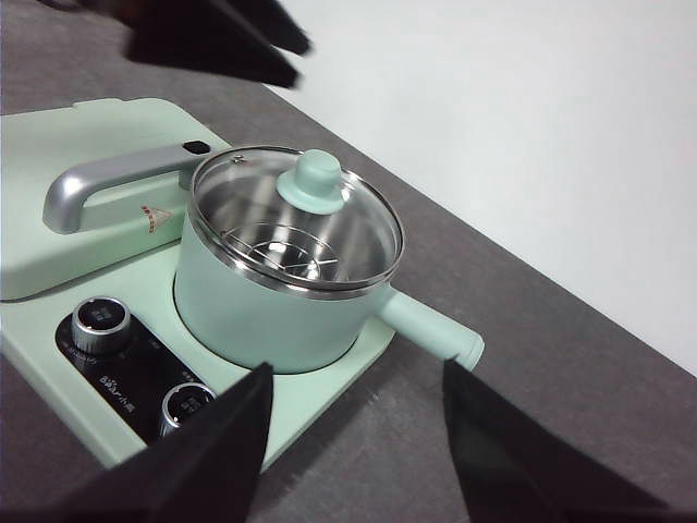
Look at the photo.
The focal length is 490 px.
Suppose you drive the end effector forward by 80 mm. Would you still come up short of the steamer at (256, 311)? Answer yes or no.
yes
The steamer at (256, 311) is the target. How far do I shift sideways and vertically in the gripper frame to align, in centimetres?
The alignment correction needed for the steamer at (256, 311) in the gripper frame is 6 cm left and 7 cm down.
